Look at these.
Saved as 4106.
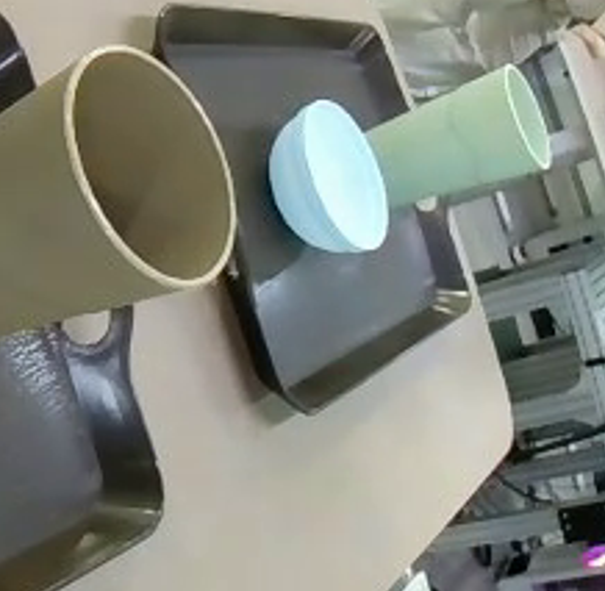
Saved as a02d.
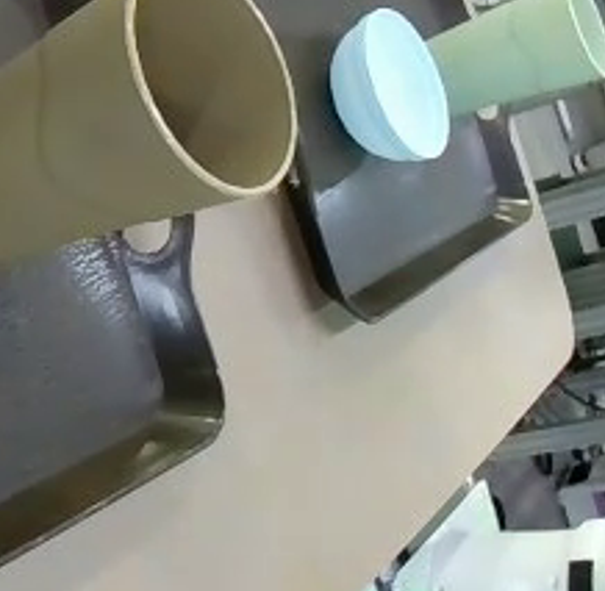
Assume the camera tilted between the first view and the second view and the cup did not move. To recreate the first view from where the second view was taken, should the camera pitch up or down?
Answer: up
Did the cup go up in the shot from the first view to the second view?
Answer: yes
